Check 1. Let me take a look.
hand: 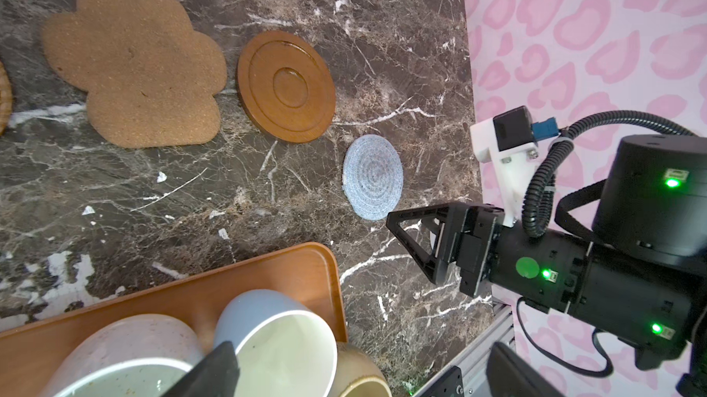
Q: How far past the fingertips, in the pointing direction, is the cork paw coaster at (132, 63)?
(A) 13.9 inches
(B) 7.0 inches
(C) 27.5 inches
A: B
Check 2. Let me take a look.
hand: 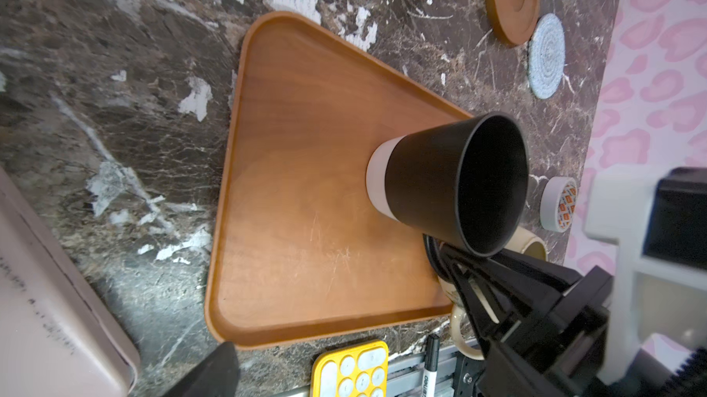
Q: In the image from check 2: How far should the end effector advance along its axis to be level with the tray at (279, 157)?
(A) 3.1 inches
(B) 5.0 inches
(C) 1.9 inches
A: B
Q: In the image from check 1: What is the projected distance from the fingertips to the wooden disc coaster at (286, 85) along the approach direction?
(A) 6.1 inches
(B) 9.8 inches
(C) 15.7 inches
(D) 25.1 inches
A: B
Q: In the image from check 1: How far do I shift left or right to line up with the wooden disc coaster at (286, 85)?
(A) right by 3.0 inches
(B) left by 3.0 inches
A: B
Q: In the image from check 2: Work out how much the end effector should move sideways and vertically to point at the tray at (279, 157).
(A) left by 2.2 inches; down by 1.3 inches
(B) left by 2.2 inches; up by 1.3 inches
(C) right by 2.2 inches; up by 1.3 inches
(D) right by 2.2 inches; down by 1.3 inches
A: B
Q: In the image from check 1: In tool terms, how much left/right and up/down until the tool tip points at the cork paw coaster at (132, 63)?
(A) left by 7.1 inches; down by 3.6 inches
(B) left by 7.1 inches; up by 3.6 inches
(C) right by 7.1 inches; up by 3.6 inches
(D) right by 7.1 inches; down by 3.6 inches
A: B
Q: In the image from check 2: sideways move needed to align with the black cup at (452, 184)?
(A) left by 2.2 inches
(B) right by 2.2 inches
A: B
